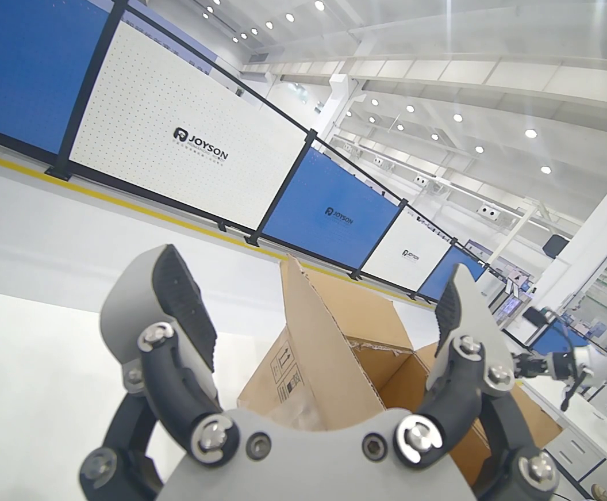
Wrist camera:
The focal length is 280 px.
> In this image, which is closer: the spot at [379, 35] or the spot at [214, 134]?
The spot at [214, 134].
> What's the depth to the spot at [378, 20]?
7.16 m.
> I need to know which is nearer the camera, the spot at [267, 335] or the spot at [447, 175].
The spot at [267, 335].
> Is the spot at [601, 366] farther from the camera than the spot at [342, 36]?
No.
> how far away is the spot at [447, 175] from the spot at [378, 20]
4.78 m.
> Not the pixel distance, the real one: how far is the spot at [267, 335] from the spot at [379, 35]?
9.22 m.
